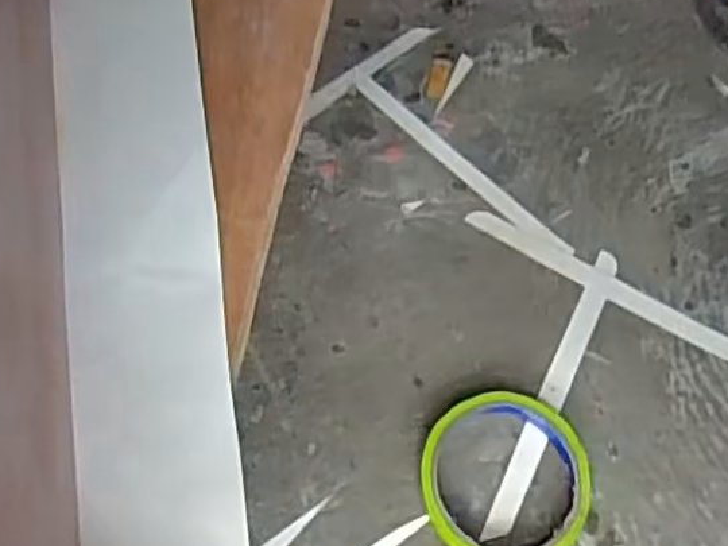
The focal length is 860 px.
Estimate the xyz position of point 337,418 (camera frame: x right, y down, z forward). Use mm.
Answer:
(-15, 82, 487)

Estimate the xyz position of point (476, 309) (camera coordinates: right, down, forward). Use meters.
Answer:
(0.066, 0.022, 0.512)

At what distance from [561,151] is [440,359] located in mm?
159

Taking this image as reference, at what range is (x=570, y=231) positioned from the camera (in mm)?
532

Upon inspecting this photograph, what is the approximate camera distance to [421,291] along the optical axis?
51.5cm

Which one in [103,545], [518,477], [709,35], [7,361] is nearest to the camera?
[7,361]

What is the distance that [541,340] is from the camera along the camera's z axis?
20.01 inches

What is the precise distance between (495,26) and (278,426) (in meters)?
0.305

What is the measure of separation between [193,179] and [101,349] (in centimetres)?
6.0

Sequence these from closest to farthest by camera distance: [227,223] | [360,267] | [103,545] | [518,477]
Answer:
[103,545], [227,223], [518,477], [360,267]

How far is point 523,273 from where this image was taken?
1.710 ft

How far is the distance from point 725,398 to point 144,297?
368 mm

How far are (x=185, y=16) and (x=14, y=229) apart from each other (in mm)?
110

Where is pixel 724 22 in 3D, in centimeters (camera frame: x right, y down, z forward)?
(23.1, -16.1, 56.2)

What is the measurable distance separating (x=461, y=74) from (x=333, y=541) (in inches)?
12.05

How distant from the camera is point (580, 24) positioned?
589mm

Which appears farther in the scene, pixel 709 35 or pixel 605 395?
pixel 709 35

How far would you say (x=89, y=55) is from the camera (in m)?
0.278

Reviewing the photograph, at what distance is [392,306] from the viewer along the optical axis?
51.2 centimetres

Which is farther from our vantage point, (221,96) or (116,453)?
(221,96)

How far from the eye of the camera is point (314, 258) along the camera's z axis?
525mm

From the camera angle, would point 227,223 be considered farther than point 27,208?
Yes

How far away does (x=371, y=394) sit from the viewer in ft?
1.618
